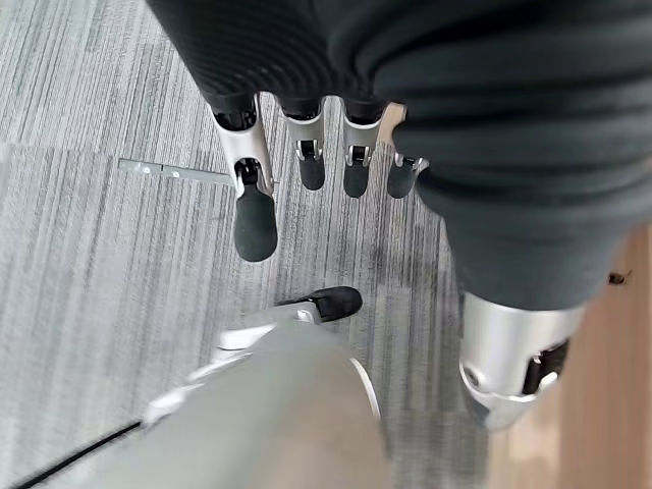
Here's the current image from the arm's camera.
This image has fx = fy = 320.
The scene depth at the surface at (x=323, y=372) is 163 millimeters.
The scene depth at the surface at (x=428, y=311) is 672 millimeters.
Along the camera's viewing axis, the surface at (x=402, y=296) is 666 millimeters out.
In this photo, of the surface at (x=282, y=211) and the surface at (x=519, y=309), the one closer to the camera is the surface at (x=519, y=309).
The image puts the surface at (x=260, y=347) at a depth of 190 millimeters.
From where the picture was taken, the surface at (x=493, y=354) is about 75 millimeters away.
